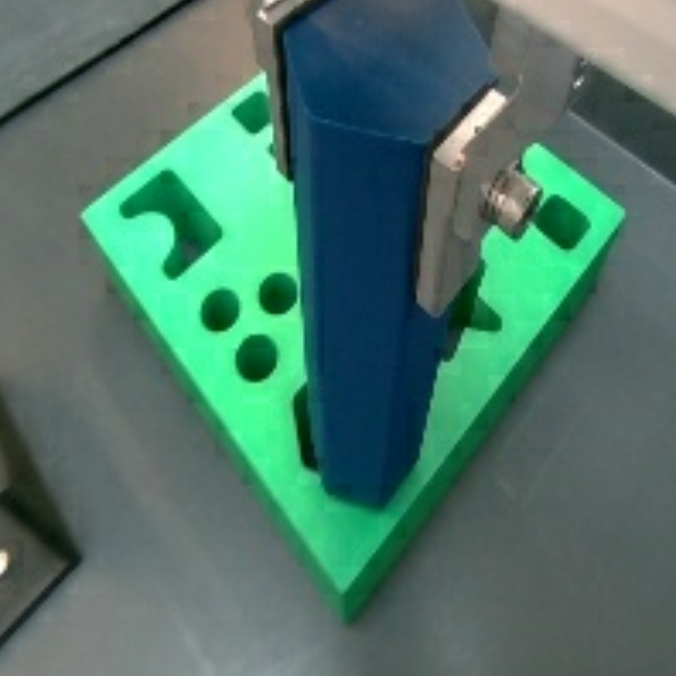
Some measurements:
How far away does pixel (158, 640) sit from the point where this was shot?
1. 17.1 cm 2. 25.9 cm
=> 2
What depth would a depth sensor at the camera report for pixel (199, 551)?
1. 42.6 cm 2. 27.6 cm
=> 2
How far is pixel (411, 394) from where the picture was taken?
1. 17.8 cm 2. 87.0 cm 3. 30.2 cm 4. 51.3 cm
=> 1
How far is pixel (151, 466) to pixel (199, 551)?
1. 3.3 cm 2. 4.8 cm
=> 2
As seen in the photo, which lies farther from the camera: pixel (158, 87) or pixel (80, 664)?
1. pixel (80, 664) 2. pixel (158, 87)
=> 2
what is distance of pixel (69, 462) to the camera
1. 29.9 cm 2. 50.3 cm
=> 1
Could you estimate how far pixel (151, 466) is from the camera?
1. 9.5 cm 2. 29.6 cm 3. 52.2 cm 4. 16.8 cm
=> 2
